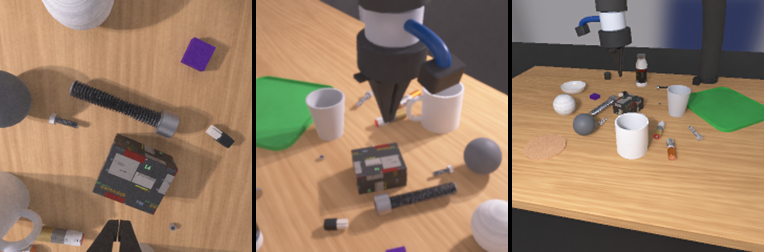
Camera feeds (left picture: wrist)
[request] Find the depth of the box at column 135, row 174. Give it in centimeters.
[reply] 20.8
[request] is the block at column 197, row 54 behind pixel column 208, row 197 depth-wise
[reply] Nope
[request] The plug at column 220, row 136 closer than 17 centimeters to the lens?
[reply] Nope
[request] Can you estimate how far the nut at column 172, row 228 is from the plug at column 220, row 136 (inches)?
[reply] 6.0
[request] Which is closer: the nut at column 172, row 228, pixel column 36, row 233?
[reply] pixel column 36, row 233
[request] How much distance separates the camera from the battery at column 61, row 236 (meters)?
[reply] 0.266
